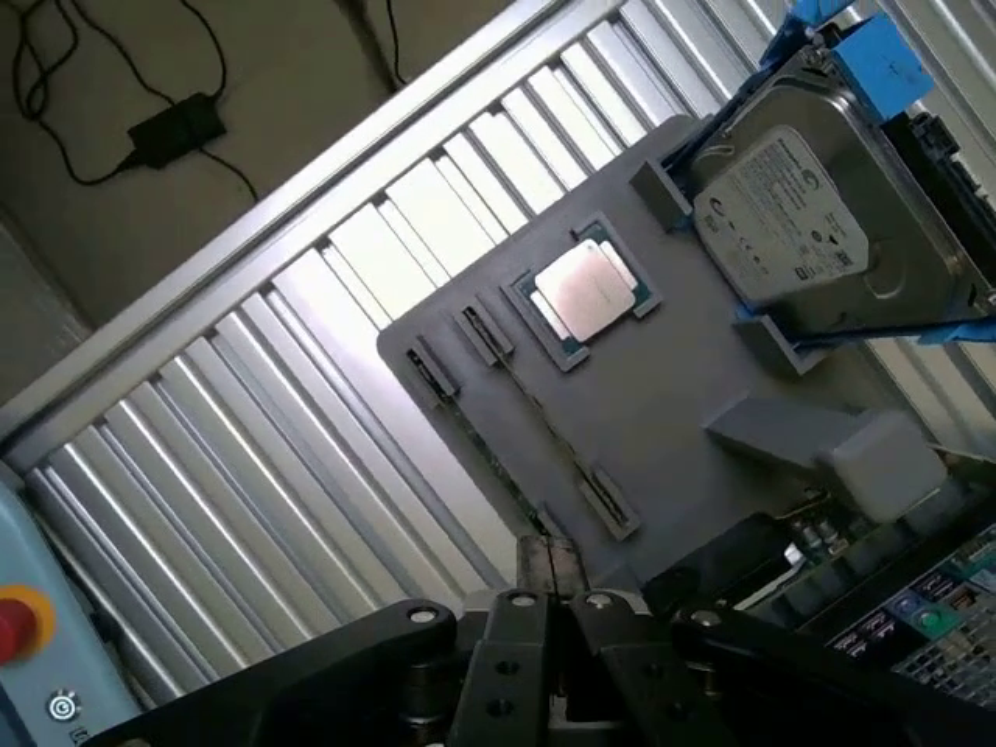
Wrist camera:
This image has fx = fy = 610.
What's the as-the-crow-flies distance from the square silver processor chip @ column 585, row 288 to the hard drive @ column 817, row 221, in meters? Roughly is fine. About 0.12 meters
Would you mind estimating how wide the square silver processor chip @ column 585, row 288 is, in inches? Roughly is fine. About 2 inches
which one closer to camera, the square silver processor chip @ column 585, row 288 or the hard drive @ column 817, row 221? The hard drive
